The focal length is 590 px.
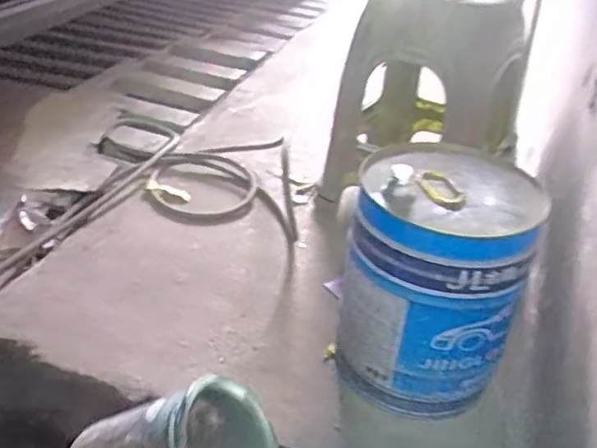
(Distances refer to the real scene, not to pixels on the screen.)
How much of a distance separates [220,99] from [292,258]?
3.012ft

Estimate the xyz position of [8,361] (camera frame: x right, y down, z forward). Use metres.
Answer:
(-0.513, 0.243, 1.051)

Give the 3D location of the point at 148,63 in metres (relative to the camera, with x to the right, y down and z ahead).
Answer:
(-0.571, -0.613, 2.261)

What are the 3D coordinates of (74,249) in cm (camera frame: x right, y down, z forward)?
(-47.8, 5.5, 126.6)

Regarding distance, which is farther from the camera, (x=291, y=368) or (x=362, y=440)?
(x=291, y=368)

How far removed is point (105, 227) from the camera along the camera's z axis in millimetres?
1330

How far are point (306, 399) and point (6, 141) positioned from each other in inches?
40.41

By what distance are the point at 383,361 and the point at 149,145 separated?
111.7cm

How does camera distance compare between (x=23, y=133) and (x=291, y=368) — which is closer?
(x=291, y=368)

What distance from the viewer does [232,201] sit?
1457mm

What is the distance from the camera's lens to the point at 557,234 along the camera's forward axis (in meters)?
0.987

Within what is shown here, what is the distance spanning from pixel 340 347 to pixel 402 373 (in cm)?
13.4

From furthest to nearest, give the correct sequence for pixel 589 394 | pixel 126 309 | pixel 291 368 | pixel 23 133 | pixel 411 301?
pixel 23 133, pixel 126 309, pixel 291 368, pixel 411 301, pixel 589 394

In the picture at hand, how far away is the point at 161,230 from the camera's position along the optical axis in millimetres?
1357

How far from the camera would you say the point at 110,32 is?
8.337 feet

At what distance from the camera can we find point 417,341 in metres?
0.856

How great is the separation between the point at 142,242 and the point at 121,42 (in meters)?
1.435

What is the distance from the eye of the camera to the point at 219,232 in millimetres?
1347

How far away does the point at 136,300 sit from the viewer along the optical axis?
1162mm

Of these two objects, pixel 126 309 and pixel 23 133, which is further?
pixel 23 133

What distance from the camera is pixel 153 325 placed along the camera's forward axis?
110.4 centimetres

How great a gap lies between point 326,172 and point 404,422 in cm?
70.7

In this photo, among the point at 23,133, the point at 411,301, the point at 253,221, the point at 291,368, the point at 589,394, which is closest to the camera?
the point at 589,394
